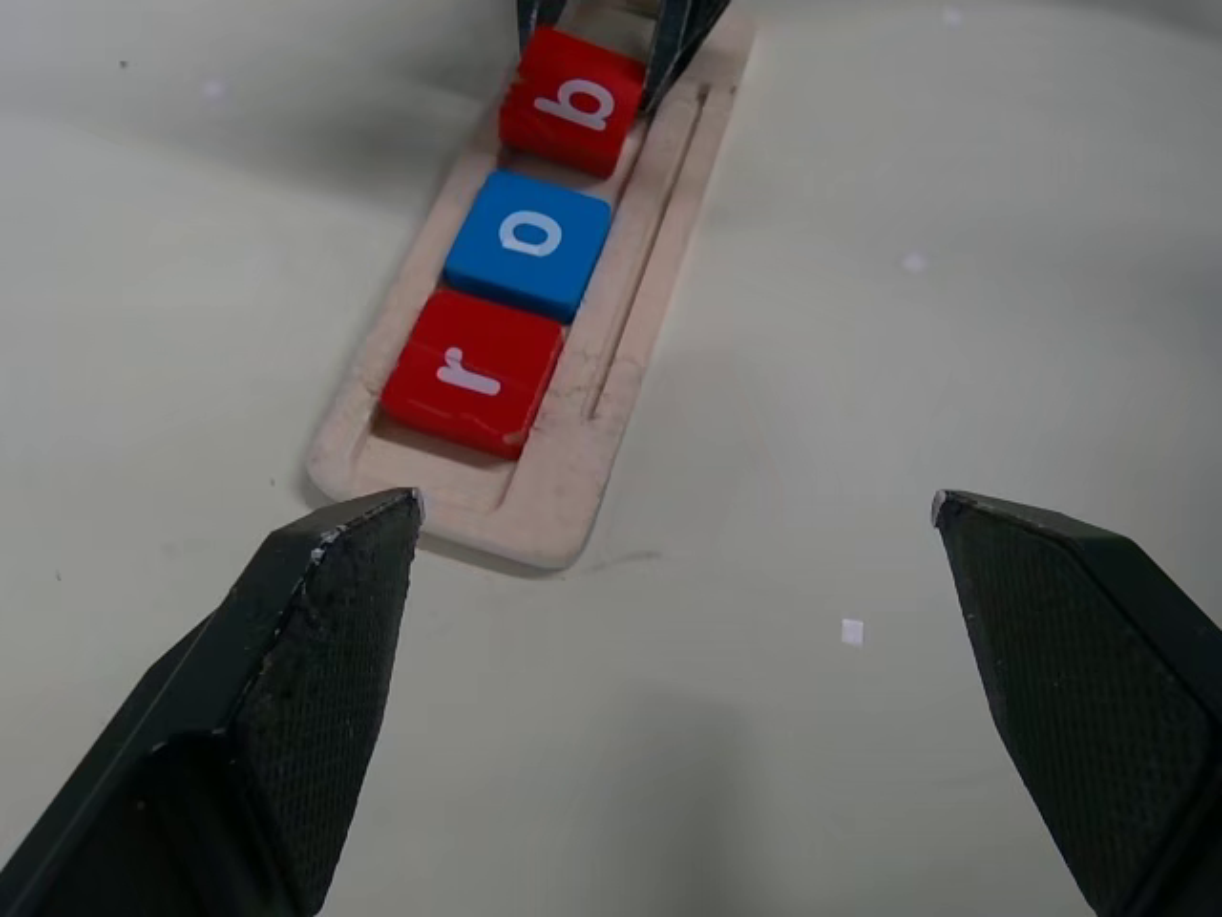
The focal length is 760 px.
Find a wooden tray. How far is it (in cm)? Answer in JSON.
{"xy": [527, 511], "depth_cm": 15.1}
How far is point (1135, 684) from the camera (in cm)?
6.4
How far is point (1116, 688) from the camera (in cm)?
6.6
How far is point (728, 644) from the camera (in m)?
0.145
